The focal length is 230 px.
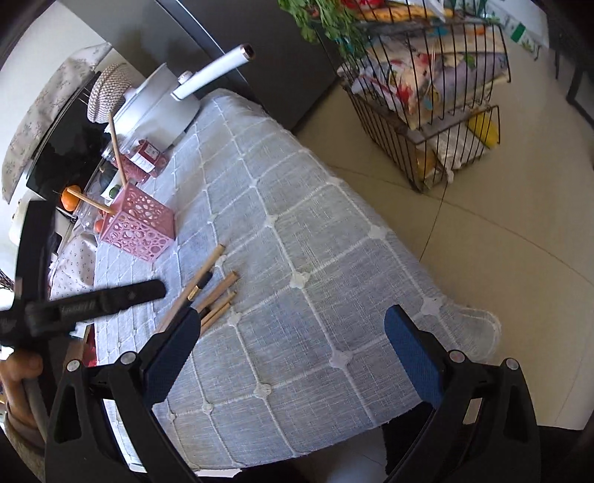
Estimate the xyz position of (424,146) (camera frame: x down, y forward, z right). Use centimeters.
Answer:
(-17.9, 33.3, 23.6)

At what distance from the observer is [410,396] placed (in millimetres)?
115

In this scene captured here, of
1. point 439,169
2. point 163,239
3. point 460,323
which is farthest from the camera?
point 439,169

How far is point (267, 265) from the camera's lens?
0.211 m

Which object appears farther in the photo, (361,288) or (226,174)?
(226,174)

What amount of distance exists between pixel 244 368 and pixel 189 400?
3.69 inches

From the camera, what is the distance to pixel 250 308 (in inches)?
7.90

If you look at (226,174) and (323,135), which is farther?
(323,135)

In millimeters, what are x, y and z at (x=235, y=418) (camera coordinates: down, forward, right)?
(157, 161, -52)

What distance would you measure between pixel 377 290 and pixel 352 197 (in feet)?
0.286

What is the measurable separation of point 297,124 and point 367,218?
761mm

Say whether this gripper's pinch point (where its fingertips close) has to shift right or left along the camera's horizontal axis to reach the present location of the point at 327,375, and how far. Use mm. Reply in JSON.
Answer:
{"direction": "right", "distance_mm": 24}

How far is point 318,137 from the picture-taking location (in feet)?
2.359

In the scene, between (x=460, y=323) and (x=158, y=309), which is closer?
(x=460, y=323)

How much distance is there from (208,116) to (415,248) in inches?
22.42

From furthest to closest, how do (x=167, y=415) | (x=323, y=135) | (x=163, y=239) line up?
(x=323, y=135) → (x=163, y=239) → (x=167, y=415)

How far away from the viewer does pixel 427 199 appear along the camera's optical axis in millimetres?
486

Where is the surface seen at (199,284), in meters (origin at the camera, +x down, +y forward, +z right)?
(0.044, 0.245, -0.107)

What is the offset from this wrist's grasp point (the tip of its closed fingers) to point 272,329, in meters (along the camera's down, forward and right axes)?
(0.034, 0.053, -0.018)

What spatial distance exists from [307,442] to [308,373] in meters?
0.061

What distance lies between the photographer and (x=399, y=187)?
1.743ft

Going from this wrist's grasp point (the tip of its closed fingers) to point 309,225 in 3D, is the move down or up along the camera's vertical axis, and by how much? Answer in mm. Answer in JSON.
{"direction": "up", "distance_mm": 55}

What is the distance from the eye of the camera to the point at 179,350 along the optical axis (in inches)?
3.11

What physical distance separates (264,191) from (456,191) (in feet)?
1.600

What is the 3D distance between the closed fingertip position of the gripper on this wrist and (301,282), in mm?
59

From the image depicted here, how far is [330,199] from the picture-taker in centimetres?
20.7

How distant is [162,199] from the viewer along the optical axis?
0.394 meters
